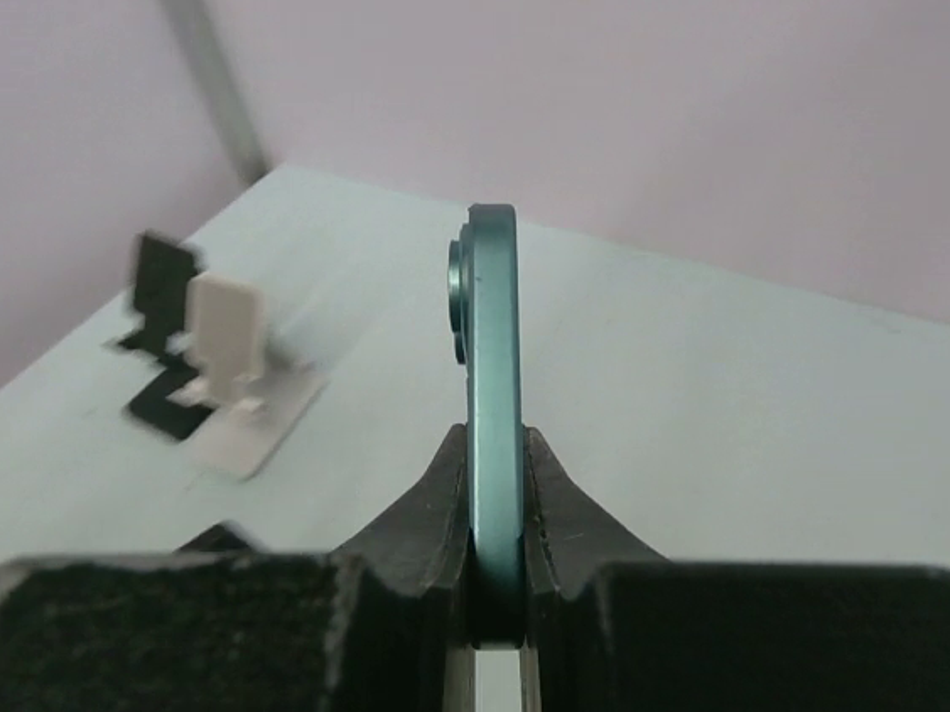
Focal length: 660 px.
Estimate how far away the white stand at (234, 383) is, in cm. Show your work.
Real span ≈ 11.5 cm
Edges: (188, 320), (278, 444)
Span in the image = sqrt((278 - 188)^2 + (444 - 320)^2) = 153 px
Depth = focal length * real span / span in the image = 660 * 11.5 / 153 = 49.6 cm
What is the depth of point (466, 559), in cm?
9.2
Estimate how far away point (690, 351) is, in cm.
54.5
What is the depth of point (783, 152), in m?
0.506
